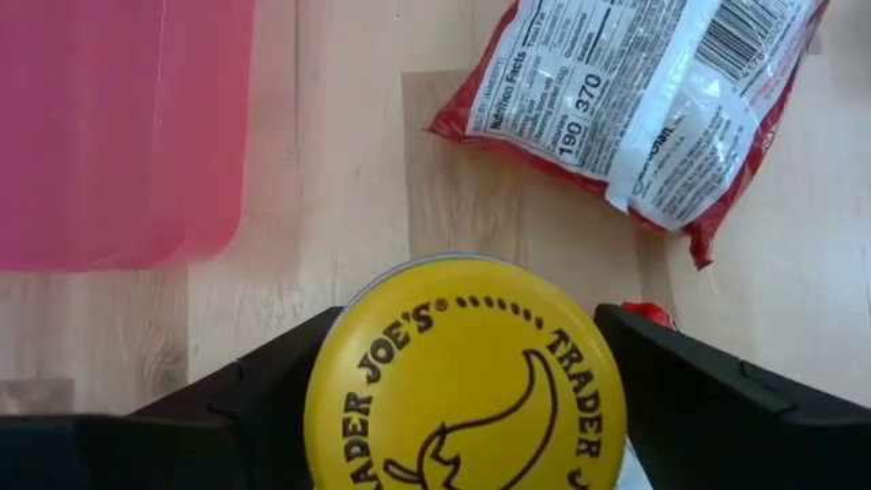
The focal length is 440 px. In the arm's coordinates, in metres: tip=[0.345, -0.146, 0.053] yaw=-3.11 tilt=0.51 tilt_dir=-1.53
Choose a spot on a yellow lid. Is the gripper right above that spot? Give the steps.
Yellow lid: at (464, 399)
Going straight down, the gripper lands at: (479, 326)
Gap right in the image: about -0.005 m
Gap up in the image: about -0.011 m
Image right, in the arm's axes = (cos(yaw), sin(yaw)) = (cos(-3.11), sin(-3.11)) = (-1.000, -0.032)
Image up, in the arm's axes = (-sin(yaw), cos(yaw)) = (0.032, -1.000)
Move = gap right * image right + gap up * image up = -0.005 * (-1.000, -0.032) + (-0.011) * (0.032, -1.000) = (0.005, 0.011) m
Goal = tip + move = (0.345, -0.146) + (0.005, 0.011) = (0.350, -0.135) m
Length of the move = sqrt(0.005^2 + 0.011^2) = 0.012 m
Lined up (within 0.02 m)? 0.012 < 0.02, so yes
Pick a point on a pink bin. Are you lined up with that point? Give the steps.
Pink bin: at (125, 68)
Going straight down, the gripper lands at: (479, 326)
Gap right in the image: about -0.140 m
Gap up in the image: about 0.105 m
Image right, in the arm's axes = (cos(yaw), sin(yaw)) = (cos(-3.11), sin(-3.11)) = (-1.000, -0.032)
Image up, in the arm's axes = (-sin(yaw), cos(yaw)) = (0.032, -1.000)
Move = gap right * image right + gap up * image up = -0.140 * (-1.000, -0.032) + 0.105 * (0.032, -1.000) = (0.143, -0.101) m
Goal = tip + move = (0.345, -0.146) + (0.143, -0.101) = (0.488, -0.247) m
Length of the move = sqrt(0.143^2 + (-0.101)^2) = 0.175 m
Lined up (within 0.02 m)? 0.175 >= 0.02, so no
